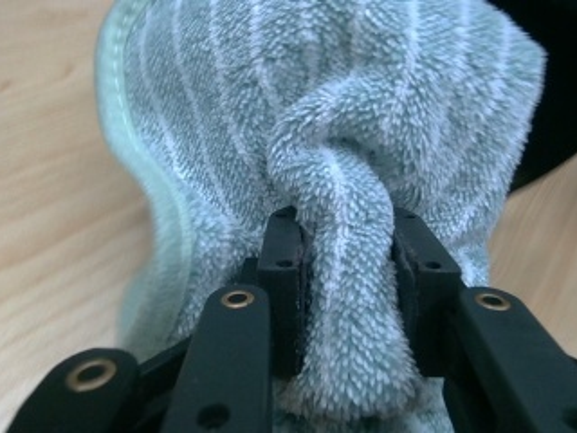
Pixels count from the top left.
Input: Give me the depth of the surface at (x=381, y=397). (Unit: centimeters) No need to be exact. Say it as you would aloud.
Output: Seven centimetres.
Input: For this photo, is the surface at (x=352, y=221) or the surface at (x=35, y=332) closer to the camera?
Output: The surface at (x=352, y=221).
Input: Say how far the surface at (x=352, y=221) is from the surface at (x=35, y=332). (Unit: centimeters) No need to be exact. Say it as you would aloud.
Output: Eleven centimetres.
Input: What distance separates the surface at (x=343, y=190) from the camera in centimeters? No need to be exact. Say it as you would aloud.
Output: Eight centimetres.
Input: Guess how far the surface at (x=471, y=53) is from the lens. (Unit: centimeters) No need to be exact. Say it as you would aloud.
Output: Eight centimetres.
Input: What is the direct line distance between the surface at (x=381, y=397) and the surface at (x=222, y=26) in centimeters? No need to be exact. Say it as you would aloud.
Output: Nine centimetres.
